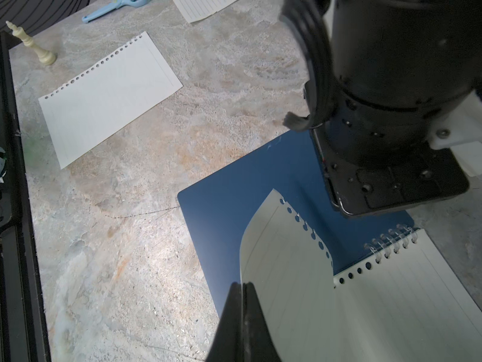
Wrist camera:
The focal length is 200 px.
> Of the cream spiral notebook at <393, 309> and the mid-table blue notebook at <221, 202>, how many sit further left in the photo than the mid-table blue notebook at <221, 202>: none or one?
None
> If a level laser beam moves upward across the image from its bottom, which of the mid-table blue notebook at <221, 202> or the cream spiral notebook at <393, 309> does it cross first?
The cream spiral notebook
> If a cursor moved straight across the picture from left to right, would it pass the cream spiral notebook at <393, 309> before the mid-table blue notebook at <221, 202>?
No
